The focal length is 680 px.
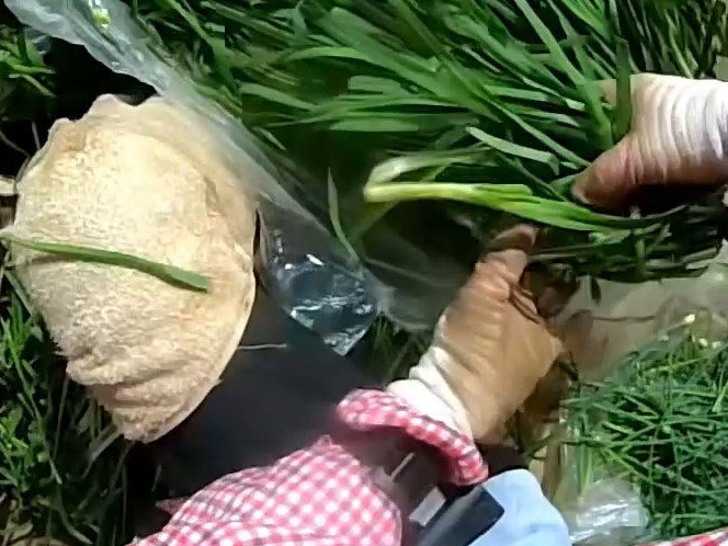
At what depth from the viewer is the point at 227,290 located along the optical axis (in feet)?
1.194

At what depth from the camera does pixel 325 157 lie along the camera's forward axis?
447mm

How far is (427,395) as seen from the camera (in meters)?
0.364

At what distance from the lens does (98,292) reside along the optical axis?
1.089ft

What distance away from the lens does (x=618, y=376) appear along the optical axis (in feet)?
2.551

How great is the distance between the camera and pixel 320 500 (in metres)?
0.320

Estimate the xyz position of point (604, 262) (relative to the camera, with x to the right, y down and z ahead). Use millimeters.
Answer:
(141, -5, 379)

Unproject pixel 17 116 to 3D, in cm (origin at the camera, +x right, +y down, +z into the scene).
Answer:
(-33.9, -14.8, 58.5)

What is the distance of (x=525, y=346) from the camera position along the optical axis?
1.313ft

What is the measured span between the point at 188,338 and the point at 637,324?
0.606 metres

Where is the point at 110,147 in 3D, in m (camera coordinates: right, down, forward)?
(-0.144, -0.070, 0.359)

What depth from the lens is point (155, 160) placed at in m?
0.379

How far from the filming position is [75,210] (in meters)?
0.333
